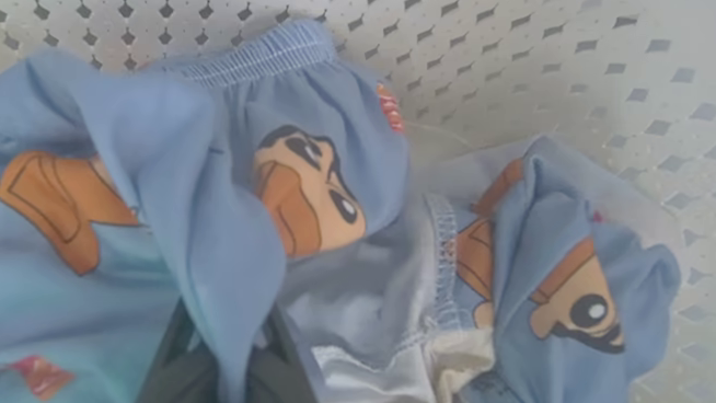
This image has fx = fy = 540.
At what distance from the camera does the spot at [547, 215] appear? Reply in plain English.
The spot at [547, 215] has a depth from the camera of 6.7 inches.
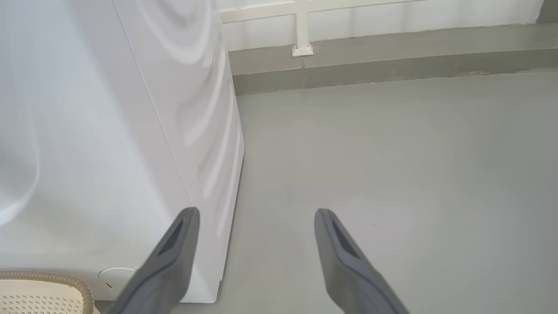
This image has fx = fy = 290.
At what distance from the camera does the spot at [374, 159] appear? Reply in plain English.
The spot at [374, 159] has a depth from the camera of 28.8 inches.
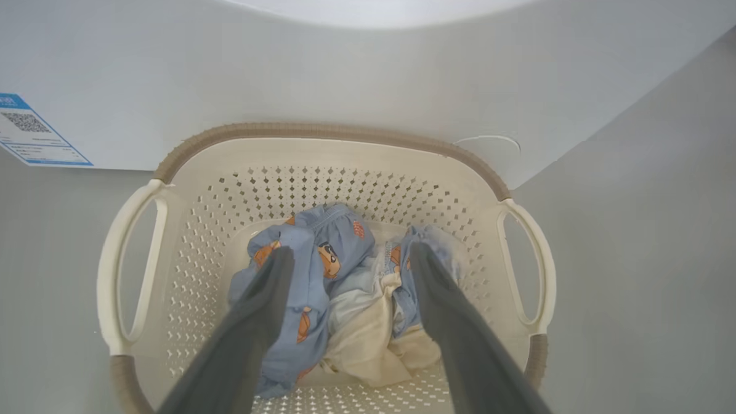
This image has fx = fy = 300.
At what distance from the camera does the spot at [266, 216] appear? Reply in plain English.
The spot at [266, 216] has a depth from the camera of 13.6 inches.
